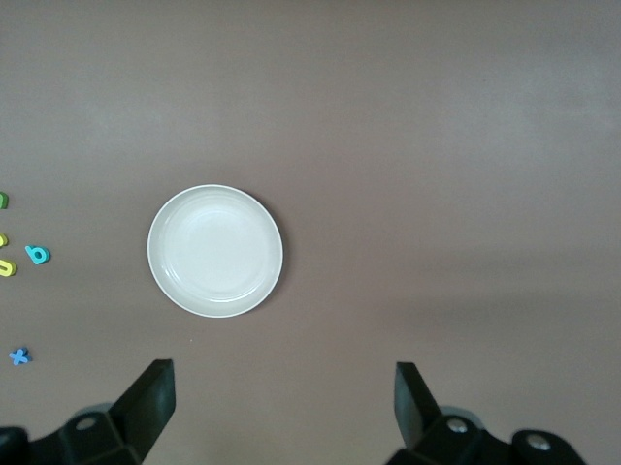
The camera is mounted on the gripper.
**Camera distance of the surface at x=594, y=323?**
22.7 inches.

**I want to know how far the surface at x=315, y=184 is from the camera.**
21.7 inches.

**Quick one: depth of the surface at x=433, y=166?**
21.4 inches.

**What's the z-distance of the surface at x=152, y=32 from the camera?**
20.5 inches.

**Find the distance between the surface at x=464, y=288 and the camera.**
22.5 inches.

**What's the camera's distance to the surface at x=306, y=299?**
22.8 inches.

**How far back from the lens is the surface at x=392, y=45?**
20.4 inches.

